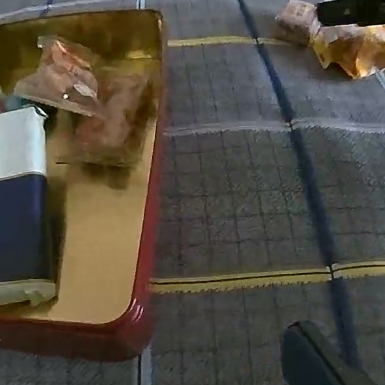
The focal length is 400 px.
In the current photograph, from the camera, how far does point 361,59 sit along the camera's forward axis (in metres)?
0.296

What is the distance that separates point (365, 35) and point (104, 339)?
29.5 cm

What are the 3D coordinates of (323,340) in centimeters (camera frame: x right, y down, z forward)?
(3.5, 3.6, 9.4)

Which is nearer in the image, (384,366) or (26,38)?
(384,366)

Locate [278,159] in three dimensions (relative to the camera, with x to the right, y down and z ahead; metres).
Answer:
(0.056, -0.021, 0.256)

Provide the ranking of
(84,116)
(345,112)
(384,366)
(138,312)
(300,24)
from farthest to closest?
(300,24)
(345,112)
(84,116)
(384,366)
(138,312)

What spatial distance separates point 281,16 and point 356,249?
216 millimetres

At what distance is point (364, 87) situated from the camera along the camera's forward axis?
1.002 ft

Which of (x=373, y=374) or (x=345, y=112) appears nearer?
(x=373, y=374)

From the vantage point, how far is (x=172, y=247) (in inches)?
8.58

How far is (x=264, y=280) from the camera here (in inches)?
8.13

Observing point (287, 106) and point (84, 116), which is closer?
point (84, 116)

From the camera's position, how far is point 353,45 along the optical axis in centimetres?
29.7

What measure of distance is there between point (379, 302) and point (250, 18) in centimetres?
28.4

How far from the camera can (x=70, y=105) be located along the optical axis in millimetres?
234

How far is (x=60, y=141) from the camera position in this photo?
265 millimetres

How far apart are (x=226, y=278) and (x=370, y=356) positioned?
8.9 cm

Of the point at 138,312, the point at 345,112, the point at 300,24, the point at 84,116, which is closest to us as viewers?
the point at 138,312

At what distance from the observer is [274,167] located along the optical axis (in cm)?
25.2

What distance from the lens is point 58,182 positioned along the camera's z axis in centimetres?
24.4

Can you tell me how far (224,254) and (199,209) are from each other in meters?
0.032

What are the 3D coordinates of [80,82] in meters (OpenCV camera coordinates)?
(-0.071, -0.072, 0.246)

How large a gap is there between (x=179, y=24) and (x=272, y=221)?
0.222 meters
